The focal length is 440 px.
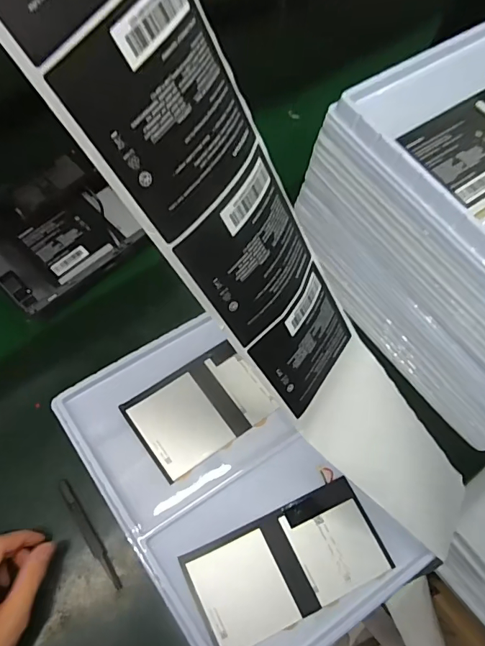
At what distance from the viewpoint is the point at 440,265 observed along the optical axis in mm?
402

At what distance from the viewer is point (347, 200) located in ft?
1.497

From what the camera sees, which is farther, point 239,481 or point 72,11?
point 239,481

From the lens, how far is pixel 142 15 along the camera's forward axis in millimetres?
191

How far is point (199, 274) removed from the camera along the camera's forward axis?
23.7 centimetres

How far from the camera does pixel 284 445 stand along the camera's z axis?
0.415 m

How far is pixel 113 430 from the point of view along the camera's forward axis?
40.0 centimetres

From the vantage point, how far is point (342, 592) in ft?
1.190

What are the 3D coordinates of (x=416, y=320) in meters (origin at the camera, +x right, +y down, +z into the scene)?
(0.168, 0.004, 0.452)

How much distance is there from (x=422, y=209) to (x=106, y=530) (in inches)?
15.46

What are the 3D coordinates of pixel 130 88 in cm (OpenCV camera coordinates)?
(-4.6, -9.0, 19.2)

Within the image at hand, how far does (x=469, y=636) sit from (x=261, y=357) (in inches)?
32.98

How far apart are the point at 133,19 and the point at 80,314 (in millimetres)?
325

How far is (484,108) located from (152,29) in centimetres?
35.2

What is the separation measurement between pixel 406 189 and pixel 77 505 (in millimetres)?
400

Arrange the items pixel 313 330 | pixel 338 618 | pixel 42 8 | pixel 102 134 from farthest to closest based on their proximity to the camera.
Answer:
1. pixel 338 618
2. pixel 313 330
3. pixel 102 134
4. pixel 42 8

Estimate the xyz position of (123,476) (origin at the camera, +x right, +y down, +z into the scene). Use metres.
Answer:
(-0.111, 0.145, 0.380)

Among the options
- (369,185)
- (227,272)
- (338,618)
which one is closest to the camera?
(227,272)

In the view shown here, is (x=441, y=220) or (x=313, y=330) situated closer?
(x=313, y=330)

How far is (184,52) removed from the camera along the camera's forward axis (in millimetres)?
208

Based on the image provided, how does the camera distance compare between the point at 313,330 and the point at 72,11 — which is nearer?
the point at 72,11

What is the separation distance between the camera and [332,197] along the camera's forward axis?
471 millimetres

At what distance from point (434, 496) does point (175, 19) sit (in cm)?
40.8
